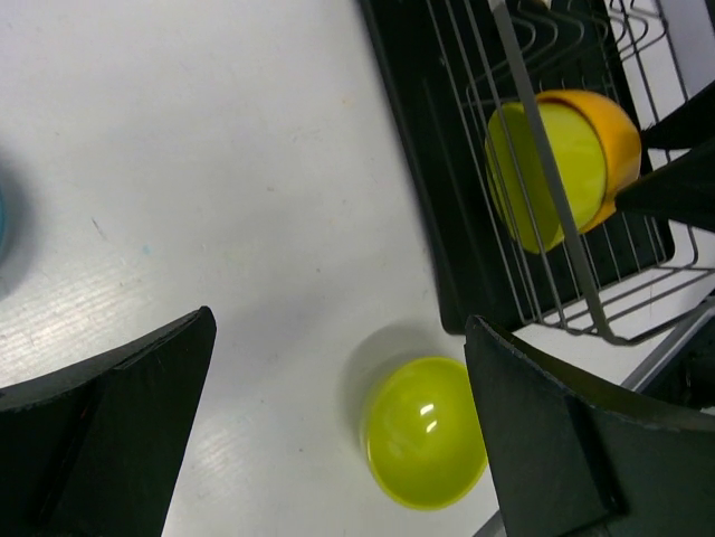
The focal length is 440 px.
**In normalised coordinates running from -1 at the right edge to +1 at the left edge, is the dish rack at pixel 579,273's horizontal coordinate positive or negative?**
Negative.

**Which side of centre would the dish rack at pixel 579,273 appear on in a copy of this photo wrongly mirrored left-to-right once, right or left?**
Left.

